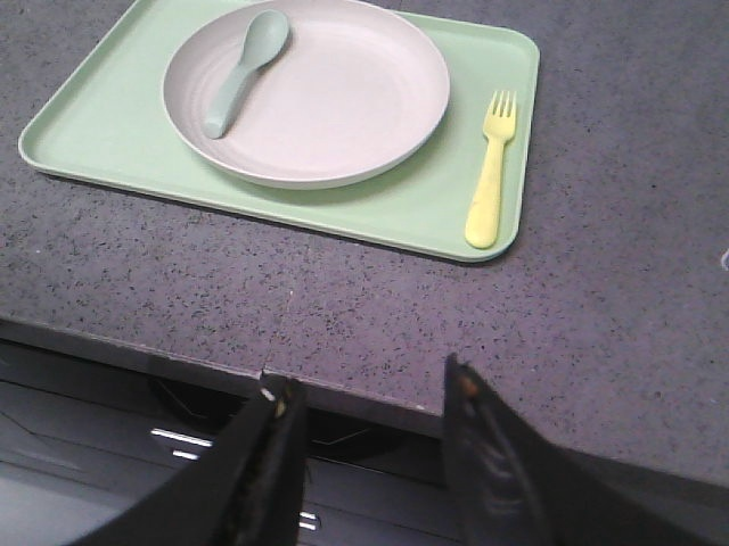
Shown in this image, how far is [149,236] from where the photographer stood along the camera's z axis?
0.39 metres

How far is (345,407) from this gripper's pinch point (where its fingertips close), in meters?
0.23

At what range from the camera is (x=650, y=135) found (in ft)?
1.50

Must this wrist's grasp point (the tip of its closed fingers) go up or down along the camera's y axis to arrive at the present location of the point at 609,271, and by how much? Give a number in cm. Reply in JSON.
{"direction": "up", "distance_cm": 2.4}

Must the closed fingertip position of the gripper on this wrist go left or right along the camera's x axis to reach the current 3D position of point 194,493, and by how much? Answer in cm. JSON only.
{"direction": "left", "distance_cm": 2.4}

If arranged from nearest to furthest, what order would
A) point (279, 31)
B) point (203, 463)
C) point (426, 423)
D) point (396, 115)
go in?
point (203, 463), point (426, 423), point (396, 115), point (279, 31)

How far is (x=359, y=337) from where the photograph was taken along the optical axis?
35.0 centimetres

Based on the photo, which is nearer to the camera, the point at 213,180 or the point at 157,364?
the point at 157,364

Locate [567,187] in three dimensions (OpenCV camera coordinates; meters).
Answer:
(0.156, -0.055, 0.424)

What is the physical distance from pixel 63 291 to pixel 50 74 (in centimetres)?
23.3

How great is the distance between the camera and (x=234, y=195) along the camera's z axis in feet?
1.35

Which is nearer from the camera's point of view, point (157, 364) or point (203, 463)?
point (203, 463)

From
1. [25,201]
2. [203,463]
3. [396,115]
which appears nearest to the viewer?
[203,463]

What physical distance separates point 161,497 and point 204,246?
0.33 m

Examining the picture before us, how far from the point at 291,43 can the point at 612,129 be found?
28.8 cm

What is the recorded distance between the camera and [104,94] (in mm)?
474

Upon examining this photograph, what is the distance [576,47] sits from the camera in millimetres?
524

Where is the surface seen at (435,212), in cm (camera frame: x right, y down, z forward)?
(5.4, -3.5, 40.7)

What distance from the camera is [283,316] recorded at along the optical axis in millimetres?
358

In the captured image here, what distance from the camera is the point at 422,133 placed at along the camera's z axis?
435 mm

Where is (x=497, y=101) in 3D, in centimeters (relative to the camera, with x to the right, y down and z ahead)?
(11.5, -13.3, 47.5)

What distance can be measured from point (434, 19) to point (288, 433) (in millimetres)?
505

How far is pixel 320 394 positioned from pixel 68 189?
245 millimetres

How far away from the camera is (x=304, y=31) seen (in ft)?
1.70

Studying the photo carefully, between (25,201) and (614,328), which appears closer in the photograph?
(614,328)

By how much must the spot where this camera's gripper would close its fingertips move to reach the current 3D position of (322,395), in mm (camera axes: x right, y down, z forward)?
(-26, 50, 221)
